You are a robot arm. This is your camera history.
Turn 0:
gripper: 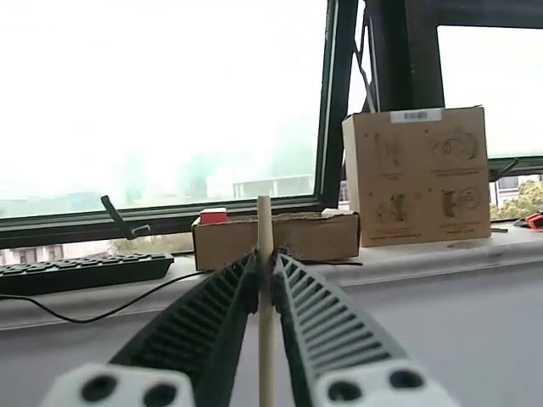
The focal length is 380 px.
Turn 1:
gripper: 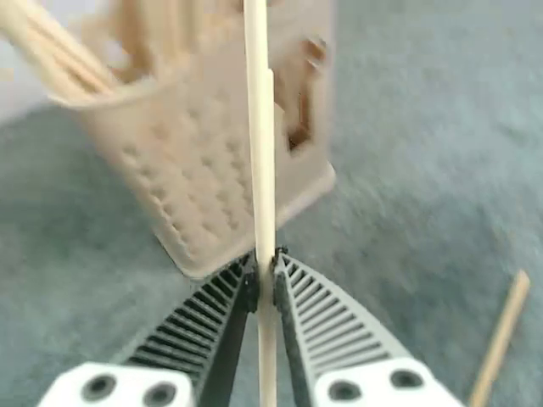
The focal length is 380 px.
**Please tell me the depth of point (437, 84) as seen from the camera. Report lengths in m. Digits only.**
0.354

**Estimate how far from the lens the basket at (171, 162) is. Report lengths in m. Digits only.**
0.184

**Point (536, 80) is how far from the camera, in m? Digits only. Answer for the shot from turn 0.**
0.998

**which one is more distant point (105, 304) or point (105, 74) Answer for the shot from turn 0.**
point (105, 74)

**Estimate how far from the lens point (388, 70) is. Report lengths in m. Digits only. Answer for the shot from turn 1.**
0.373

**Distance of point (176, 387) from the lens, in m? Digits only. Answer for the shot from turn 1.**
0.073

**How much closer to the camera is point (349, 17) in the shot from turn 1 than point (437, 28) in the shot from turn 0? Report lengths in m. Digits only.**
0.189

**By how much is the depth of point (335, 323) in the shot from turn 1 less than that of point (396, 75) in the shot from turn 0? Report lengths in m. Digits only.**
0.513

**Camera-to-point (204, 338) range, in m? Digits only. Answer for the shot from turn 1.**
0.093

